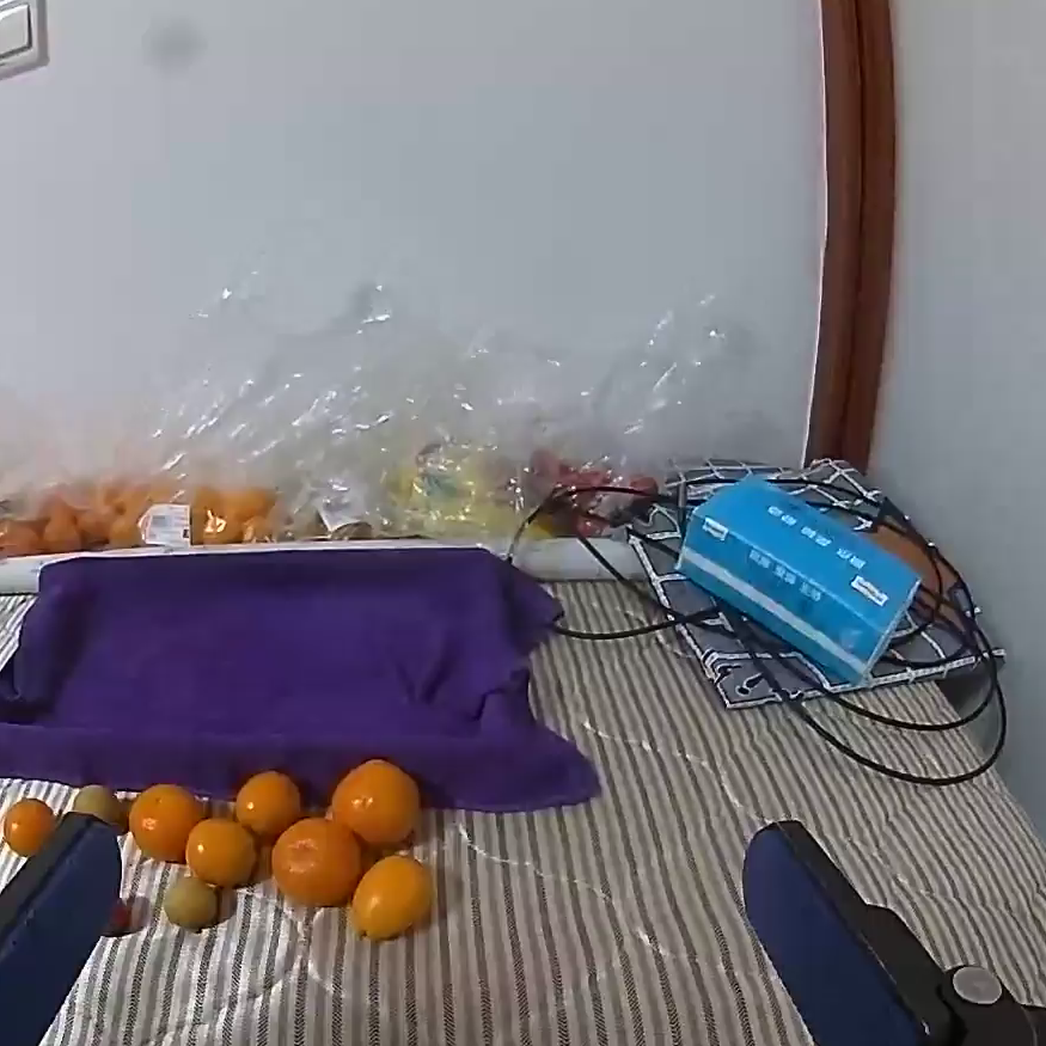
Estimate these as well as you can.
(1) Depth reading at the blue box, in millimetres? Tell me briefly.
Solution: 414mm, roughly.
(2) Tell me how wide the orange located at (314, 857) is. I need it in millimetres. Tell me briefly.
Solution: The orange located at (314, 857): about 41mm.
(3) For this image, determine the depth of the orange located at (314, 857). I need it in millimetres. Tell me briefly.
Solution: 325mm from the camera.
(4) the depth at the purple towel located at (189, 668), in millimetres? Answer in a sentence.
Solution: I'd estimate 485mm.
